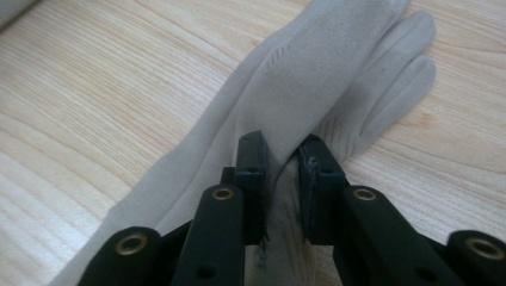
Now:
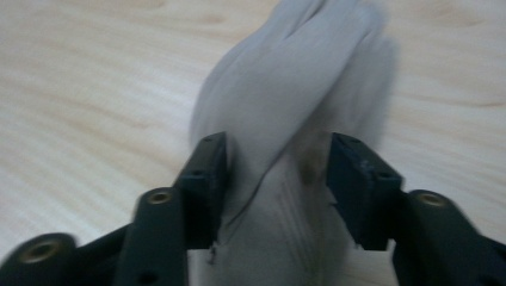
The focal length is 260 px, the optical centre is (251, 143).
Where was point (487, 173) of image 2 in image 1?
out of view
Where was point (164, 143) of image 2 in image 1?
out of view
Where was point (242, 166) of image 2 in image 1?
moved
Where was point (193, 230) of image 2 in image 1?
on the gripper
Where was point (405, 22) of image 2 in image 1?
out of view
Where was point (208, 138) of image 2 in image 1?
on the gripper
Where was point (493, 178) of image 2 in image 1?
out of view
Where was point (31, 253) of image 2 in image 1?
on the gripper
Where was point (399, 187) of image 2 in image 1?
on the gripper
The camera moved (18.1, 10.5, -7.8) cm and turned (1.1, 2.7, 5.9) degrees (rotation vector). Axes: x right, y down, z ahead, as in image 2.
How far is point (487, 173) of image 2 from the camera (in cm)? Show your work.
Match in image 1: out of view, so can't triangulate
Depth by eye: about 13.5 cm
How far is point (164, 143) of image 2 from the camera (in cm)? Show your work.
Match in image 1: out of view, so can't triangulate
Depth by eye: about 15.0 cm
